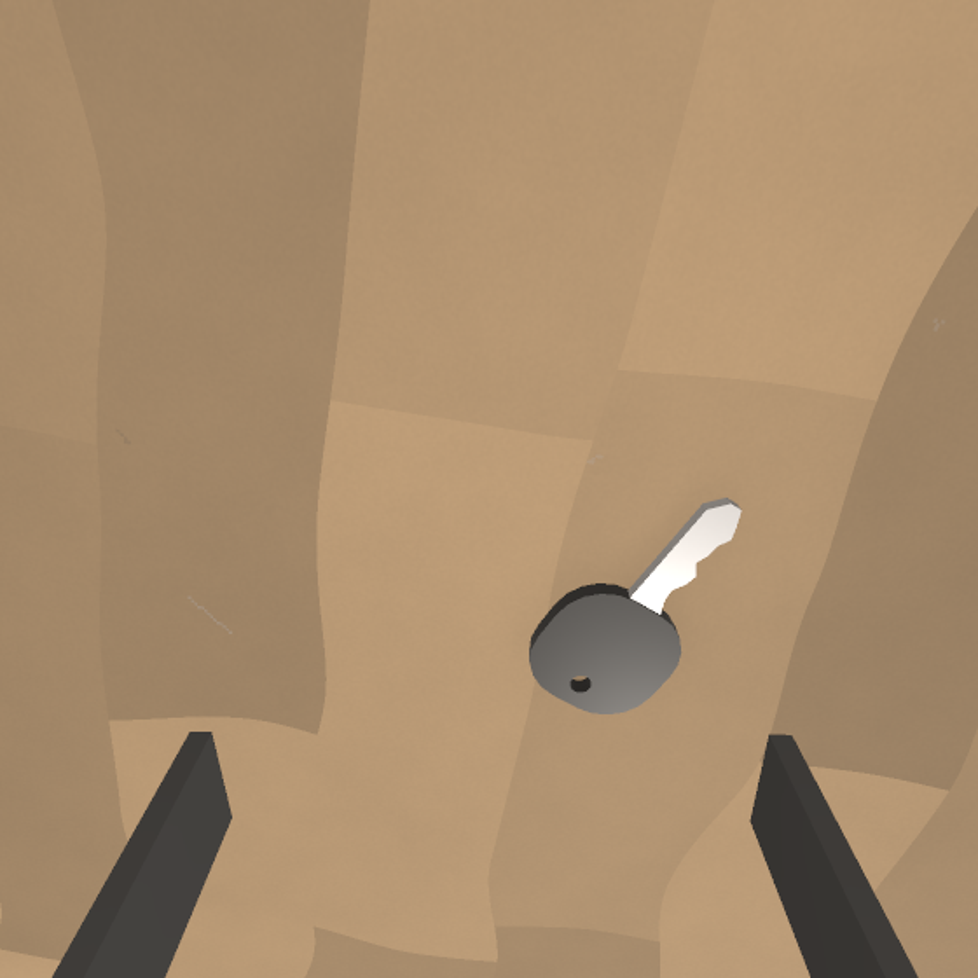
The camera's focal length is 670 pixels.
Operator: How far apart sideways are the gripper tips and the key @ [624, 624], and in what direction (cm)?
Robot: 2.4 centimeters right
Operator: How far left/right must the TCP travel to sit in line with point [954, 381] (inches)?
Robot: 2.8 inches right
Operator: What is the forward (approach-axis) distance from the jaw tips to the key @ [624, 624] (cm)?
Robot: around 3.1 centimeters
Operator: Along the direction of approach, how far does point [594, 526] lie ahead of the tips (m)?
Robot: around 0.034 meters
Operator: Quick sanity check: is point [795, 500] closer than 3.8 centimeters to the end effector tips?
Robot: nope
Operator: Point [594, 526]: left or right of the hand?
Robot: right
